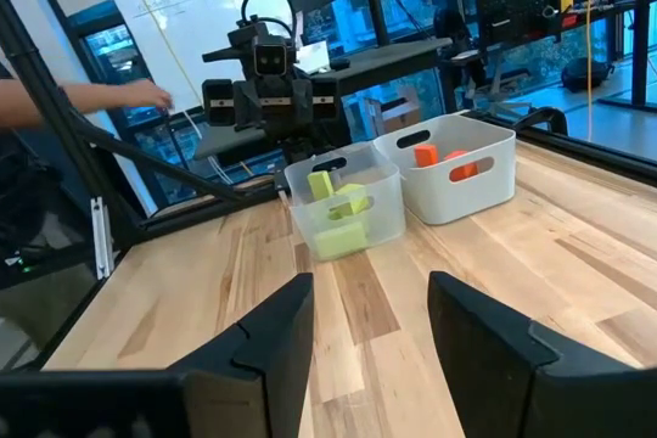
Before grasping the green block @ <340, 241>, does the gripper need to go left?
Yes
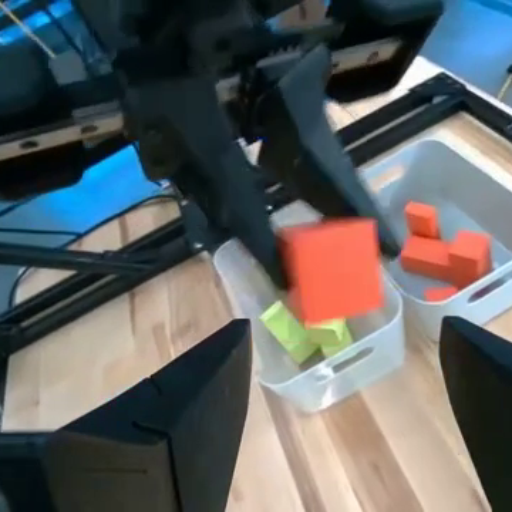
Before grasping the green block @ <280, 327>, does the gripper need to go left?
Yes
